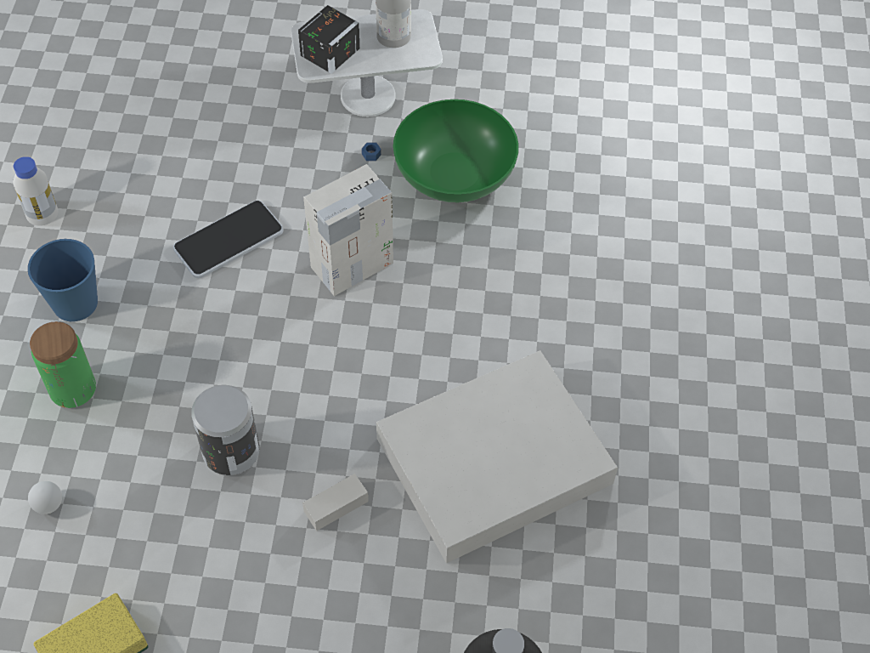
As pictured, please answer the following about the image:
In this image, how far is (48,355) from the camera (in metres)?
1.635

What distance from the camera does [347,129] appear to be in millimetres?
2017

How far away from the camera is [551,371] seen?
1.726 meters

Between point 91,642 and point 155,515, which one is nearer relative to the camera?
point 91,642

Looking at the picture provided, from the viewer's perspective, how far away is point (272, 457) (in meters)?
1.700

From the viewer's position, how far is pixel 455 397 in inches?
66.99

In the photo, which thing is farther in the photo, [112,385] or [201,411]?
[112,385]

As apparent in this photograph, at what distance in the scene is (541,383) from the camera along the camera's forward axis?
1716 millimetres

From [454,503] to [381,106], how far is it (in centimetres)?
70.5

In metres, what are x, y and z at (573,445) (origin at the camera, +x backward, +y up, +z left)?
(-1.665, -0.152, -0.176)

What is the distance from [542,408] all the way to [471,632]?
11.91 inches

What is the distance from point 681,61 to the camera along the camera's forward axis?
2109mm

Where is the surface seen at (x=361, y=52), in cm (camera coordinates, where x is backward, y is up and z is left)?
(-194.9, 40.7, 10.9)

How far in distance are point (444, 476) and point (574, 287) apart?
376 mm

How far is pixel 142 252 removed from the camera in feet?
6.166

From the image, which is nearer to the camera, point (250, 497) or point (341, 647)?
point (341, 647)

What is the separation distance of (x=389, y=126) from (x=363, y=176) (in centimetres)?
28.6

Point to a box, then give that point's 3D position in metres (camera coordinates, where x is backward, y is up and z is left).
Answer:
[349,229], at (-1.745, 0.129, 0.114)
